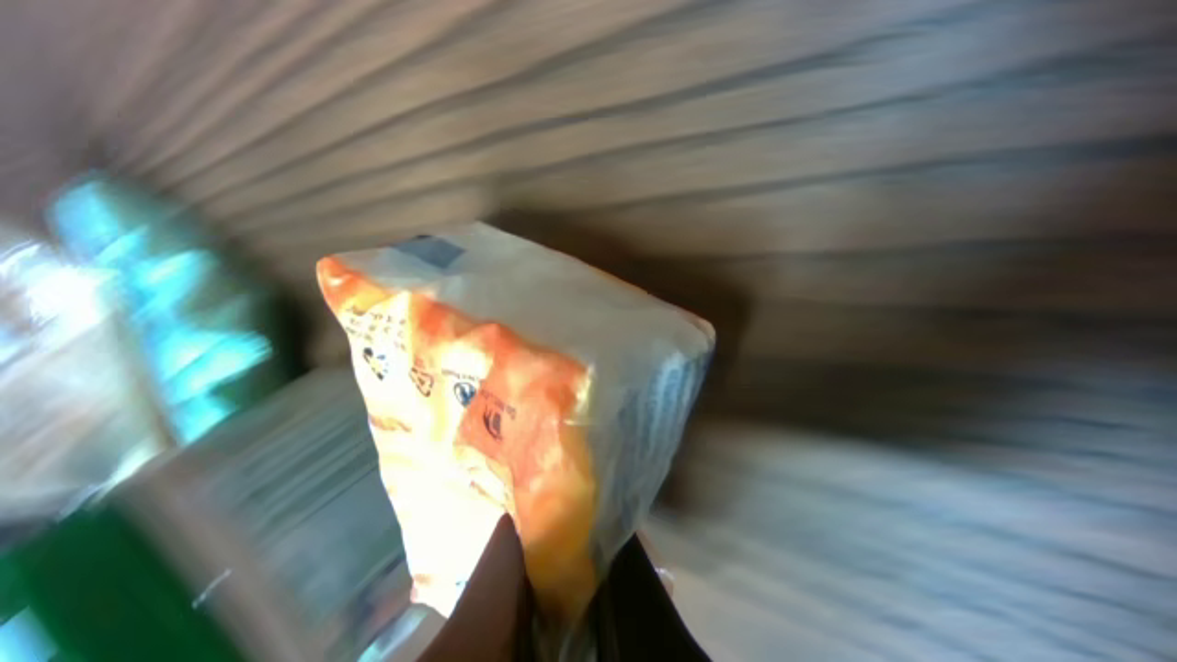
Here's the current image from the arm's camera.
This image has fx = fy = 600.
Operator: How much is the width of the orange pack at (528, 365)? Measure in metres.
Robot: Something like 0.048 m.
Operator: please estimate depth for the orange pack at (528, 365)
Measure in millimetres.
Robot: I'd estimate 68 mm.
